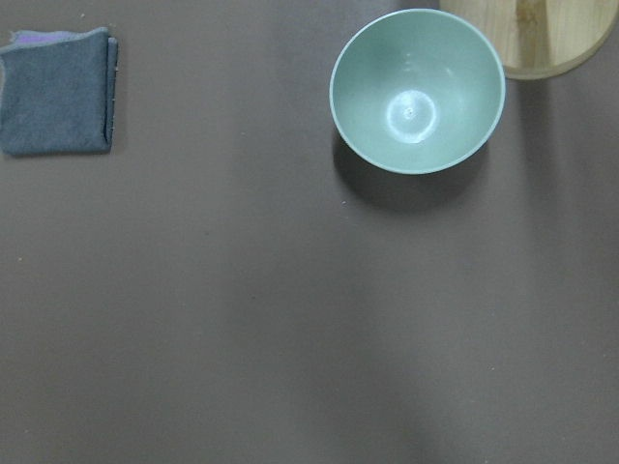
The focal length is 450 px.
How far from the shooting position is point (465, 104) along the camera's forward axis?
38.2 centimetres

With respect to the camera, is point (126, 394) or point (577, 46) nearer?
point (577, 46)

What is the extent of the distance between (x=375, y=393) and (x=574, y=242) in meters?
0.212

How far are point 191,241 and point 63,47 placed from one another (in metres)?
0.250

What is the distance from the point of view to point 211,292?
42.1 cm

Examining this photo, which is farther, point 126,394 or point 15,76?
point 15,76

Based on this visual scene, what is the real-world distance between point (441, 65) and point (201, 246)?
0.272m

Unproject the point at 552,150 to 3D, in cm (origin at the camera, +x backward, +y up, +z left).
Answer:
(-38.4, 6.9, -20.8)

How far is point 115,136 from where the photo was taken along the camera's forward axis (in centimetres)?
45.3

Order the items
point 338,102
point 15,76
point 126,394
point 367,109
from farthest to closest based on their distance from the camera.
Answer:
point 15,76 → point 126,394 → point 367,109 → point 338,102

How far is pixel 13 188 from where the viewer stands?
466 millimetres

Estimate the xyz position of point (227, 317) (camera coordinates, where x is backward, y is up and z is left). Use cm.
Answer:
(-41.6, -8.1, 7.7)

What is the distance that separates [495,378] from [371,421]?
11.1 centimetres

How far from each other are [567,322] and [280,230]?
25.6cm

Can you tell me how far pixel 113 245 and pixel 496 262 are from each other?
1.177 feet

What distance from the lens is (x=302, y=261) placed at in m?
0.410

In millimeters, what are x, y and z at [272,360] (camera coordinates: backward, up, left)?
(-405, -118, 35)

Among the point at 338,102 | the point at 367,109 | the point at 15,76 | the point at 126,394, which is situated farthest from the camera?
the point at 15,76

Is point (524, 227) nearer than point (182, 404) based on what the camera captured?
Yes

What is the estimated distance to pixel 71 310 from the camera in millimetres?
443

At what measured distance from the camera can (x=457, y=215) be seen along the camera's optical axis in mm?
391

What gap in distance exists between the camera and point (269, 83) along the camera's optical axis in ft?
1.416

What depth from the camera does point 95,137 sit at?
44.9cm
